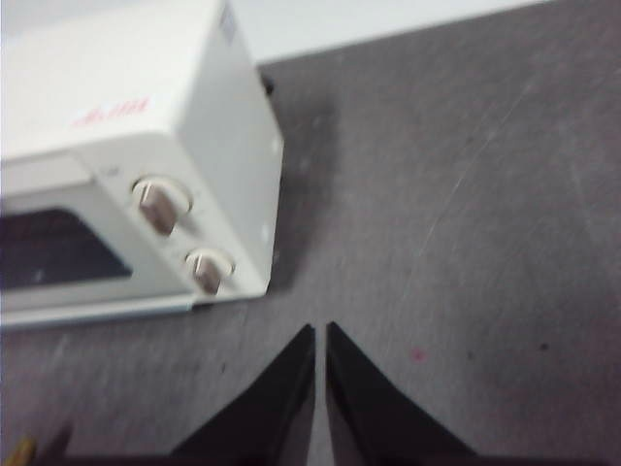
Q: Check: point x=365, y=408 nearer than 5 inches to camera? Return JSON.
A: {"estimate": true}
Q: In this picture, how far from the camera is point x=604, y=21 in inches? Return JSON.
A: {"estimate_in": 22.5}
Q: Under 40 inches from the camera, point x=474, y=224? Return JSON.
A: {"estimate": true}
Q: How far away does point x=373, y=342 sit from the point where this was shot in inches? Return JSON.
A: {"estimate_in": 13.8}
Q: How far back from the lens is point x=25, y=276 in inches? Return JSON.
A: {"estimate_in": 13.9}
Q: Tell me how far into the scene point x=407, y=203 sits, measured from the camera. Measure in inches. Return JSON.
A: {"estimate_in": 17.3}
